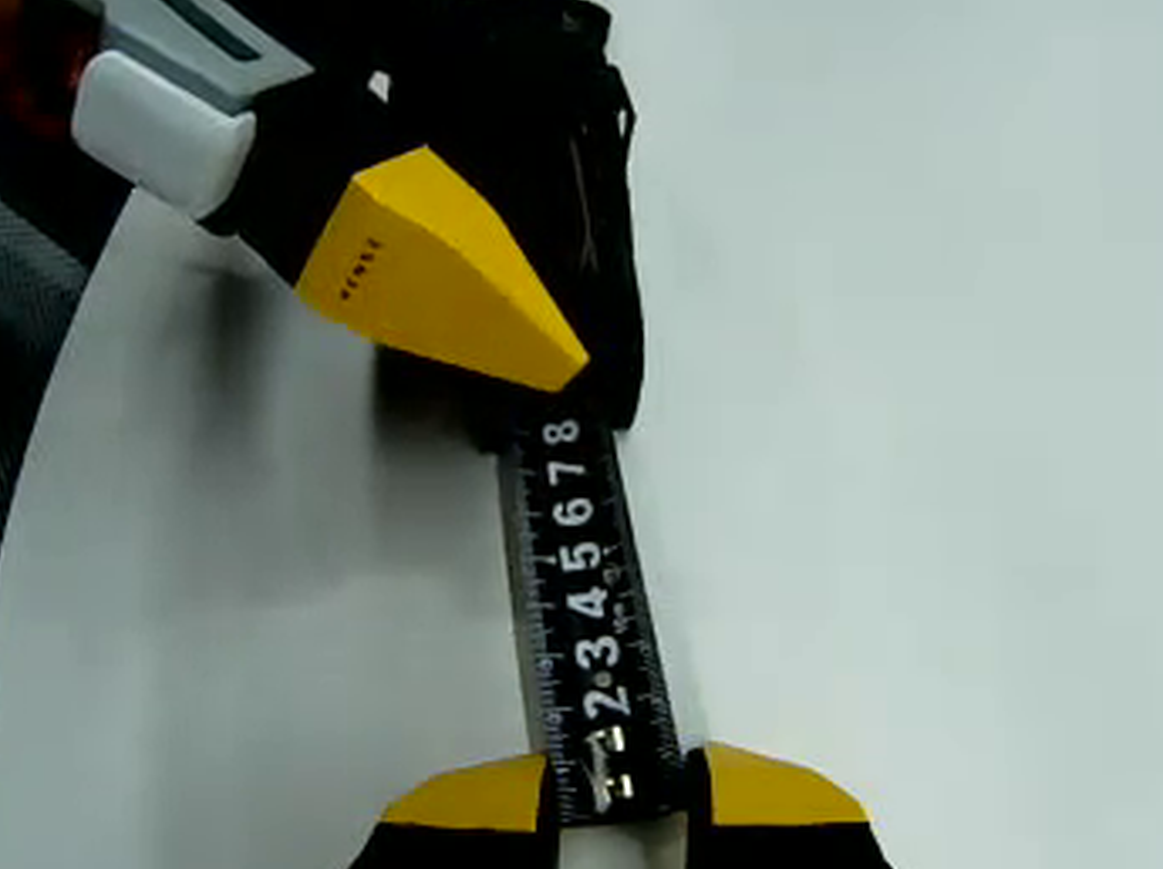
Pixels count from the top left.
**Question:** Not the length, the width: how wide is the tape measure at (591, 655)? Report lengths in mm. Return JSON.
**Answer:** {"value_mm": 22}

